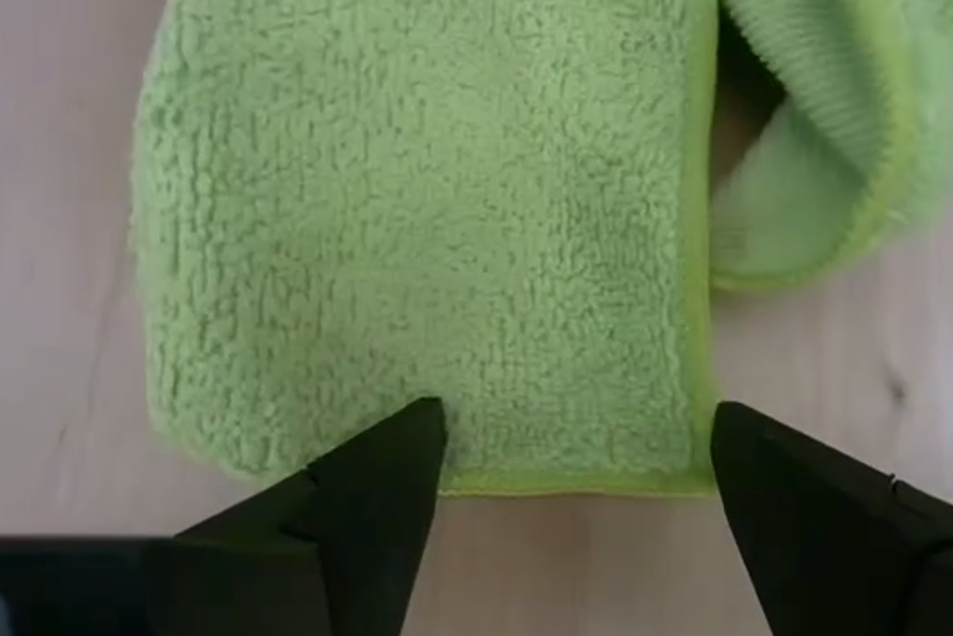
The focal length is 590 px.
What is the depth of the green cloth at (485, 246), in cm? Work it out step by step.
Physical size ~ 12.5 cm
Edges: (134, 246), (869, 246)
Size in pixels = 869 - 134 = 735 px
Distance = focal length * physical size / size in pixels = 590 * 12.5 / 735 = 10.0 cm
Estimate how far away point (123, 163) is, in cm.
11.9
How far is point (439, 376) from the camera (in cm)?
10.6
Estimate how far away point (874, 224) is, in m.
0.091
